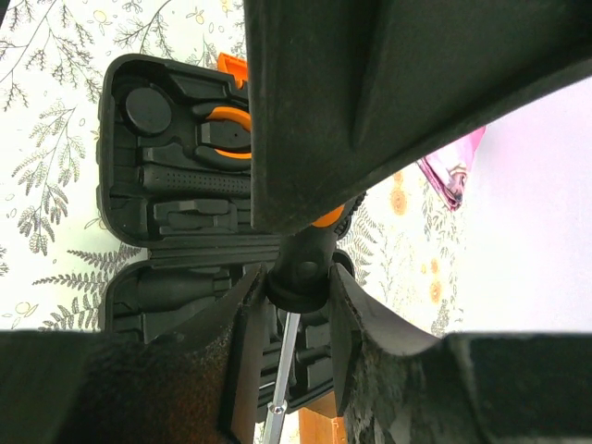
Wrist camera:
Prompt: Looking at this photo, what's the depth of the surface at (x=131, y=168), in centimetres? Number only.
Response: 27.4

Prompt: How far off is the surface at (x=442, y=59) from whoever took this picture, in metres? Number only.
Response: 0.062

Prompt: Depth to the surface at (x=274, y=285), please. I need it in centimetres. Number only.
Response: 13.4

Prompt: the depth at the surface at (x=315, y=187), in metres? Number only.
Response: 0.088

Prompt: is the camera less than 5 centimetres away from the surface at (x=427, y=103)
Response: No.

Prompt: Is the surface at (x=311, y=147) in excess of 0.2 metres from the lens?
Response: No.

